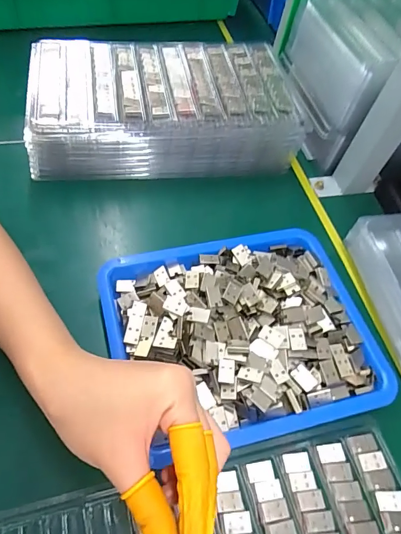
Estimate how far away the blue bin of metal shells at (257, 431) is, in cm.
33.1
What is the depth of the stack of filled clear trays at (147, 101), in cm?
46.6
